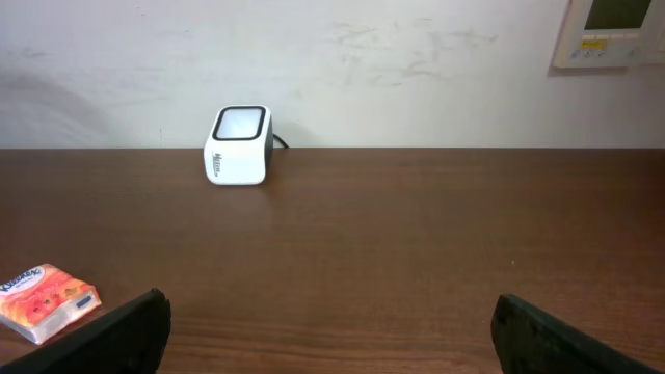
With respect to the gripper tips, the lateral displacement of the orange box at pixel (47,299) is 243 mm left.
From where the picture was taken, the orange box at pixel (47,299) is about 286 mm away.
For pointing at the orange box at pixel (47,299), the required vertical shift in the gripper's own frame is down.
